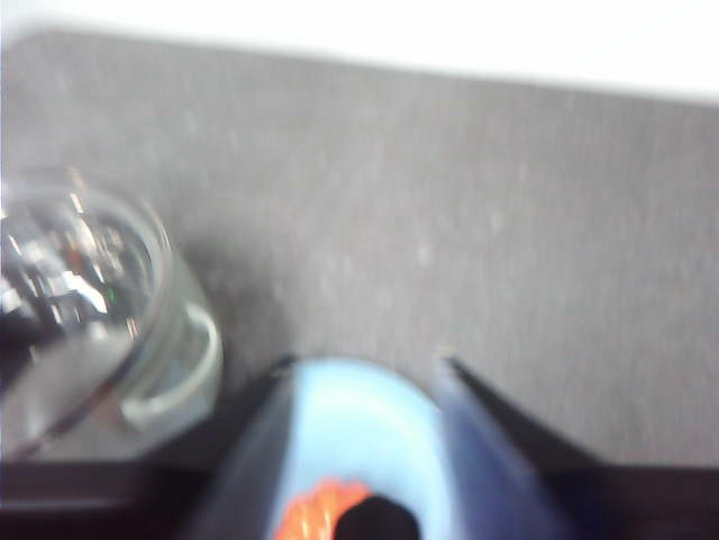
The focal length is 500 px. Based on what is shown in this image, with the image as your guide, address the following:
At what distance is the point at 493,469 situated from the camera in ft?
0.300

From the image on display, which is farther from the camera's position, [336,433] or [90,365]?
[90,365]

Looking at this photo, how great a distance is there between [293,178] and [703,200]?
0.440 meters

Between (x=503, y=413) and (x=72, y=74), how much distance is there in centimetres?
88.6

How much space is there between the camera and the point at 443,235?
51.8 centimetres

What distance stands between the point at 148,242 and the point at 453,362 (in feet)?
0.835

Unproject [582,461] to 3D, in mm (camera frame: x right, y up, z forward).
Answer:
(34, -31, 81)

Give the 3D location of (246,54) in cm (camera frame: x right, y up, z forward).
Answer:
(-18.6, 32.7, 77.8)

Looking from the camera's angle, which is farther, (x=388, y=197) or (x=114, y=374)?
(x=388, y=197)

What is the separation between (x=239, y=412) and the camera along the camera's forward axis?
95 millimetres

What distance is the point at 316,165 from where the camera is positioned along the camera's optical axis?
23.72 inches

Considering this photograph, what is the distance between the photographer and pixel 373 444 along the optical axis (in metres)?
0.380

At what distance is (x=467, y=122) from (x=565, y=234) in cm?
21.3

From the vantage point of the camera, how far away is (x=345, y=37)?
2.437 feet

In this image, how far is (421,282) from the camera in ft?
1.576

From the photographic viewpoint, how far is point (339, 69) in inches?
28.97

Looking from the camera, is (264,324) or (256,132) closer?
(264,324)
